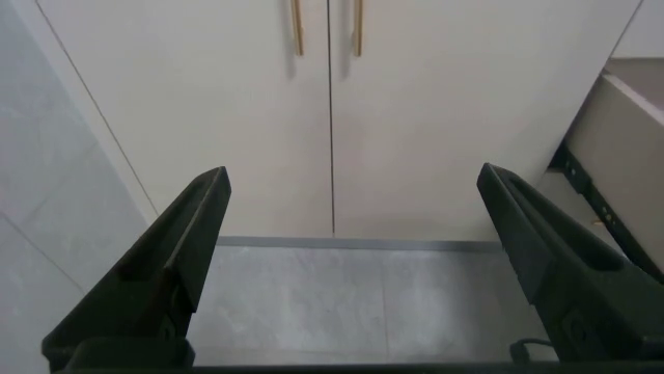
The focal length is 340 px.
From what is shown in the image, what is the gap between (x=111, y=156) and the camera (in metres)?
0.587

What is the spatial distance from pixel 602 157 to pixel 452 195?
23.2 cm

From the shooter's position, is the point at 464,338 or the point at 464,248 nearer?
the point at 464,338

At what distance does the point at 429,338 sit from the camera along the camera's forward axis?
683 mm

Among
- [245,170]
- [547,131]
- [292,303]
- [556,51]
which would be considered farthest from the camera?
[292,303]

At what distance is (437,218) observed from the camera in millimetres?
678

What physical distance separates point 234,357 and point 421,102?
1.935 feet

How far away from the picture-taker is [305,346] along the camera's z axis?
67.9 centimetres

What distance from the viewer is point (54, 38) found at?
447 mm

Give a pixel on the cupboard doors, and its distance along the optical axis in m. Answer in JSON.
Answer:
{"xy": [336, 84], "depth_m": 0.480}

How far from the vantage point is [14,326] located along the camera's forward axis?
434 millimetres

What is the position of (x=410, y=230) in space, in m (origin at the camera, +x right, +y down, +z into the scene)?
(0.165, 0.077, 0.707)

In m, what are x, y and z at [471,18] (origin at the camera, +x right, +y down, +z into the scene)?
(0.171, -0.214, 0.408)

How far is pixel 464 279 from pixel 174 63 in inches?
28.08

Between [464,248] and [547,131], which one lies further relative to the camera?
[464,248]

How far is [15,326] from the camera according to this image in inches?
17.15

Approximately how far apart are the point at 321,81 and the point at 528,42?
0.274 m

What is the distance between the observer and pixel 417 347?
2.200 feet
